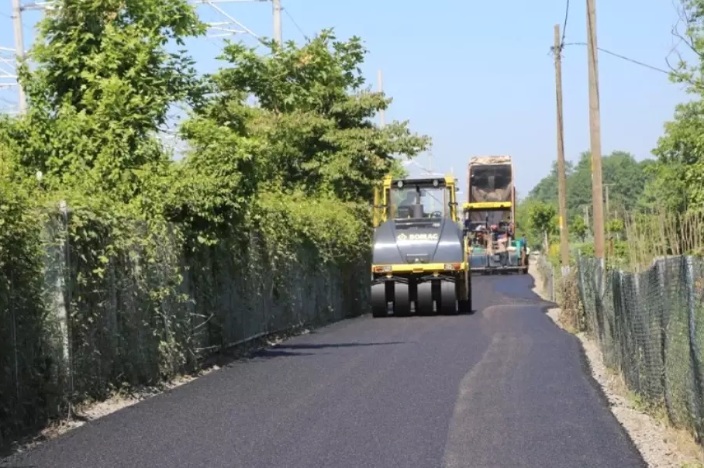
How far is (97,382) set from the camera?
43.6ft

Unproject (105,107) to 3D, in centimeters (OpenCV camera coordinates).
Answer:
(-358, -184, 1662)

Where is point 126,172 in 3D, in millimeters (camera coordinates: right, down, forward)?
(-3240, -887, 16490)

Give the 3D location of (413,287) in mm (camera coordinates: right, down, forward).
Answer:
(1635, 1430, 30502)

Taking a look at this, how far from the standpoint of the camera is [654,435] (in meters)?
10.6

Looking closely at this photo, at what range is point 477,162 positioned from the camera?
5825 cm

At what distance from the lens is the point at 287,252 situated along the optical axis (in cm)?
2452

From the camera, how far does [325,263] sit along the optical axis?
96.8ft

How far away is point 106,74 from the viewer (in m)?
17.1

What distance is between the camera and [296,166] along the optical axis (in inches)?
1437

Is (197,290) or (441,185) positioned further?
(441,185)

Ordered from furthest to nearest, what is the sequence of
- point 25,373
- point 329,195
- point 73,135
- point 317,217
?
point 329,195
point 317,217
point 73,135
point 25,373

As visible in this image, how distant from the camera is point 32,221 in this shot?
10960 mm

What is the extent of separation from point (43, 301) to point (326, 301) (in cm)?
1845

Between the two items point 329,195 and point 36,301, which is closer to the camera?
point 36,301

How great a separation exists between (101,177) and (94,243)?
3274 mm

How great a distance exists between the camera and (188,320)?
1689 centimetres

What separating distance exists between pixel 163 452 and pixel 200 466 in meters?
0.85

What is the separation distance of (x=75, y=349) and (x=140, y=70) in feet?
18.9

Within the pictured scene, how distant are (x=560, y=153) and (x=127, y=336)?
29.5 m

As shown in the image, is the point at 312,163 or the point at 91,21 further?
the point at 312,163

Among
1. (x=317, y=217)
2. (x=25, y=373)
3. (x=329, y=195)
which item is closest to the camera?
(x=25, y=373)

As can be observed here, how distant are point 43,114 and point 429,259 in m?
14.7
